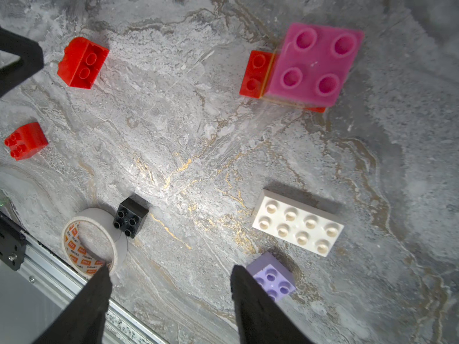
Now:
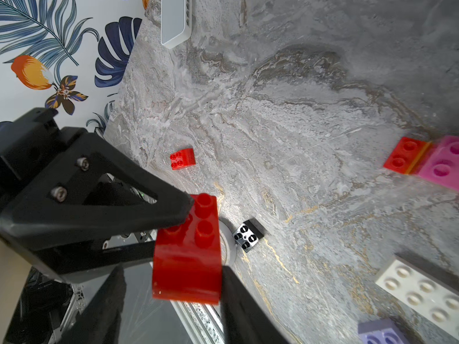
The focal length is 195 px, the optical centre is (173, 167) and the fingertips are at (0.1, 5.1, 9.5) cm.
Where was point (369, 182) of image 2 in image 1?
[232, 117]
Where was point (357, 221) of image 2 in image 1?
[229, 165]
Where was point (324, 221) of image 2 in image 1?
[200, 174]
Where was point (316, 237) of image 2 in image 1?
[197, 195]
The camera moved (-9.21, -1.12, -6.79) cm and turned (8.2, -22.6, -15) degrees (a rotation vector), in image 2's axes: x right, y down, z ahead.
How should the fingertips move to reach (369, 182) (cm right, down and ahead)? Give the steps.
Same point in image 1: (232, 117)
Lens distortion: small, but non-square pixels can throw off triangulation
Estimated depth ≈ 21.8 cm
Right of the camera ≈ 22.1 cm
Down from the camera ≈ 1.6 cm
Offset = (right, down, depth) - fingertips = (22.1, 1.6, 21.8) - (0.1, 5.1, 9.5) = (22.0, -3.5, 12.3) cm
Between the fingers? no
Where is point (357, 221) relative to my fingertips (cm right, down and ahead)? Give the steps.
Same point in image 1: (229, 165)
Lens distortion: small
Corrected for the turn = (229, 165) rotated by (-8.2, 22.6, 15) degrees = (324, 226)
Shift in x = 324 - 357 = -33 px
Pixels from centre = 324 - 173 = 151 px
Depth = (focal length * move right - pixels from centre * move ahead) / shift = (195 * (-9.21) - 151 * (-6.79)) / (-33) = (-1795.95 - (-1025.29)) / (-33) = -770.66 / (-33) = 23.4 cm
Right of the camera ≈ 22.3 cm
Down from the camera ≈ 6.1 cm
Offset = (right, down, depth) - fingertips = (22.3, 6.1, 23.4) - (0.1, 5.1, 9.5) = (22.2, 1.0, 13.9) cm
Between the fingers? no
